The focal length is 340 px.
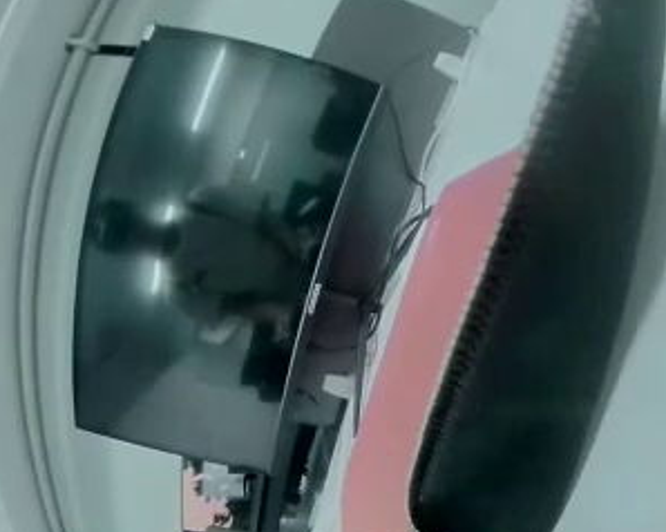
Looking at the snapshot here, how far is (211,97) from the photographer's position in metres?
0.484

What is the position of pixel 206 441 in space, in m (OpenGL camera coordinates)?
(-0.221, -0.270, -0.515)

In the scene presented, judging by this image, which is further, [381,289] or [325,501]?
[325,501]

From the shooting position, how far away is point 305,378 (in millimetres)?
622

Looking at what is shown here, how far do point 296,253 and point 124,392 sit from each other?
35.3 centimetres

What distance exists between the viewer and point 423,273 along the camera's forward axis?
1.225 feet

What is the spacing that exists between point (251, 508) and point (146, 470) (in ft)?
1.338

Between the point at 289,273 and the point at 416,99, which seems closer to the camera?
the point at 289,273

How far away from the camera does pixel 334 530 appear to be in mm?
452

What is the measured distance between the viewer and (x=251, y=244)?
495 mm

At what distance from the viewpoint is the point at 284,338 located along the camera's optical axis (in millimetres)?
505

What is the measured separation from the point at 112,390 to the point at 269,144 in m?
0.438

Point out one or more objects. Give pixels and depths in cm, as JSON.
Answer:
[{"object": "desk mat", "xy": [434, 287], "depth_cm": 32.6}]

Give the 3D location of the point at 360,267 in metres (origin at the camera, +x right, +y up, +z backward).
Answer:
(0.046, -0.001, -0.589)

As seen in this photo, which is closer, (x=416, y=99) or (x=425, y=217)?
(x=425, y=217)

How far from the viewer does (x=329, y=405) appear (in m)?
0.641

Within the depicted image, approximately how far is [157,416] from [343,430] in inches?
13.42

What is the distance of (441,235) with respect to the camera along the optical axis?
353 mm
